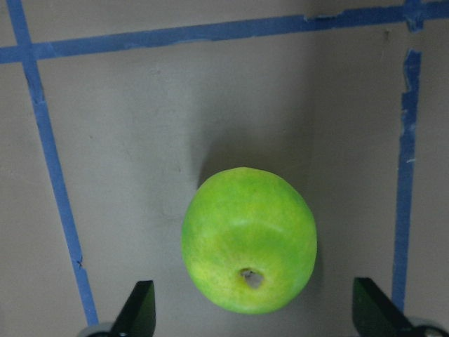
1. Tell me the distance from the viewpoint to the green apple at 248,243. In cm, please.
Around 16.1 centimetres.
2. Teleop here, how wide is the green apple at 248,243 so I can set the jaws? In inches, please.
Around 2.9 inches, I'd say.
